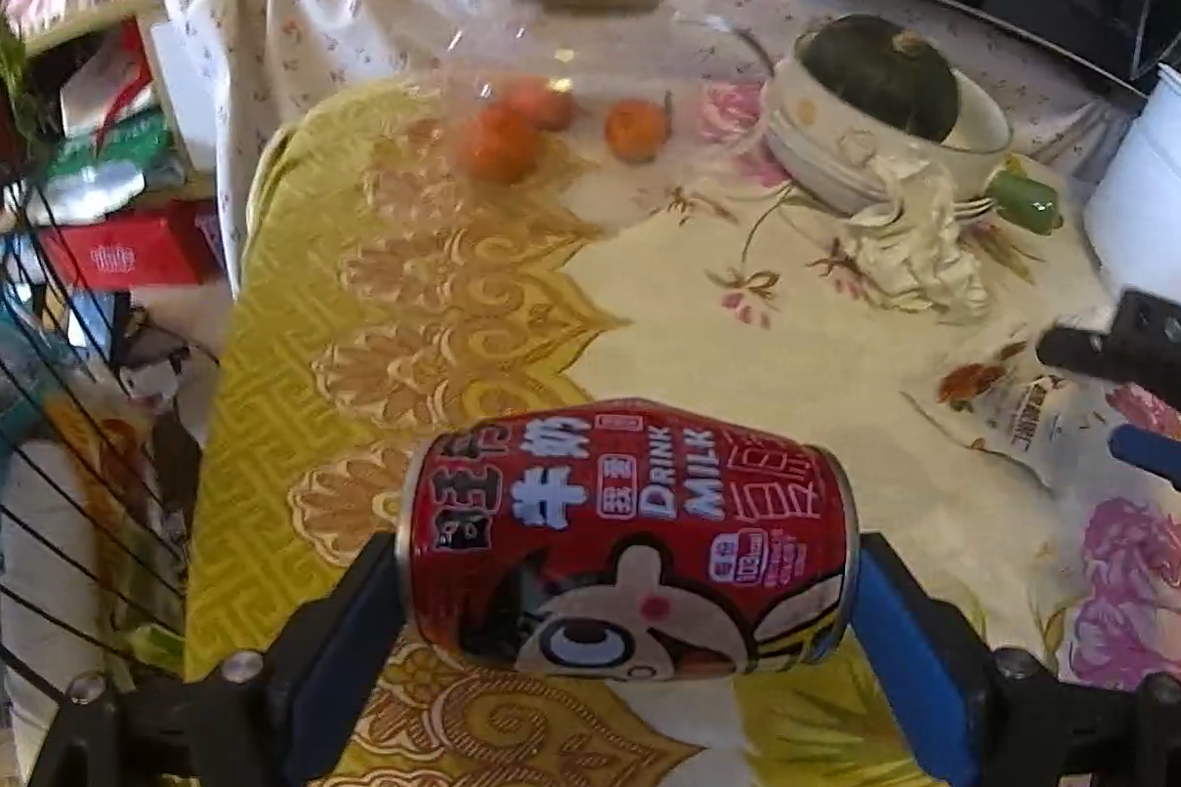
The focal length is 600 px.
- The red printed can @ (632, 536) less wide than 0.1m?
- Yes
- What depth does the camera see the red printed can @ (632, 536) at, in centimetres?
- 10.2cm
